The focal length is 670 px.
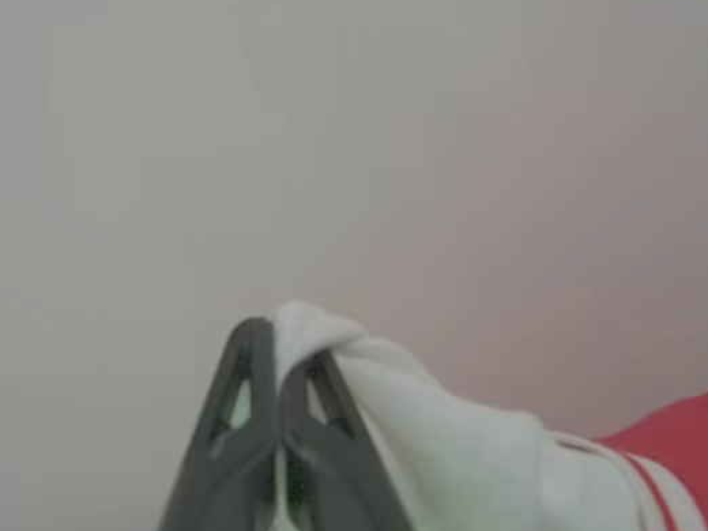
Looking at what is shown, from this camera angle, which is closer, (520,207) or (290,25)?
(290,25)

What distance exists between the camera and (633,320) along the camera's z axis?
36.2cm

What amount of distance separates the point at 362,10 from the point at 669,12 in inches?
4.86

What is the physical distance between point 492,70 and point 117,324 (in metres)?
0.20

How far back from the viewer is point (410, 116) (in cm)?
28.0

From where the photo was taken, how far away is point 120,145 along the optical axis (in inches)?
10.48

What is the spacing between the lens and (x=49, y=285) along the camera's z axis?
297 millimetres

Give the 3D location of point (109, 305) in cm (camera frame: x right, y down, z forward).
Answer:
(-11.3, 1.9, 30.7)

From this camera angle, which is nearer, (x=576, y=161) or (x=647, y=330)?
(x=576, y=161)

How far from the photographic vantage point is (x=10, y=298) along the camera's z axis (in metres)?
0.30

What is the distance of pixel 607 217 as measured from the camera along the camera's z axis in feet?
1.05

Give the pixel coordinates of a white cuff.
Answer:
(471,500)

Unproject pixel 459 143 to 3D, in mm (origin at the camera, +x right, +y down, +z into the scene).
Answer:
(45, -52, 290)

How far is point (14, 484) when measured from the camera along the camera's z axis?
0.39 metres

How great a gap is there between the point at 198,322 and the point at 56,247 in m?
0.07

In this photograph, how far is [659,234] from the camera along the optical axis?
1.086ft

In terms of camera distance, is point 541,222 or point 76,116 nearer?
point 76,116

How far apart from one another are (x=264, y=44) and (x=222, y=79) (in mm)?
22
